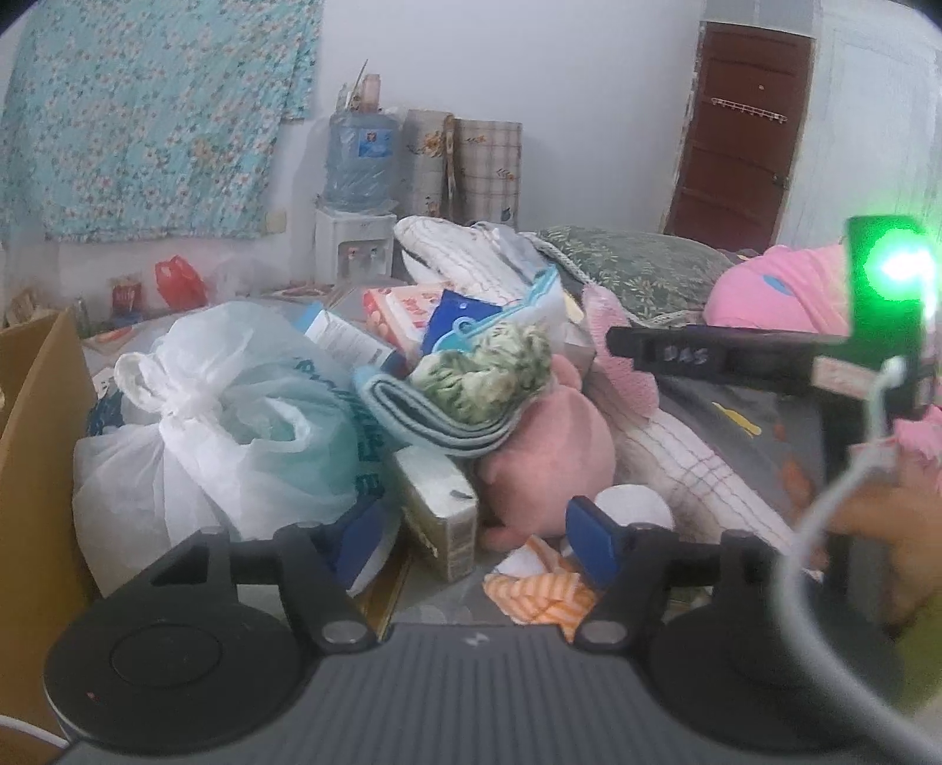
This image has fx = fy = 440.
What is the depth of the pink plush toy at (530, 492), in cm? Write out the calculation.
Real span ≈ 11.1 cm
Endpoints: (491, 549), (593, 404)
Span in the image = √((593 - 491)² + (549 - 404)²) = 177 px
Distance from the camera = focal length × real span / span in the image = 440 × 11.1 / 177 = 27.6 cm
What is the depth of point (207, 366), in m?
0.216
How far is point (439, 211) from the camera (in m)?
1.671
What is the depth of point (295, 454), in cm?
20.0
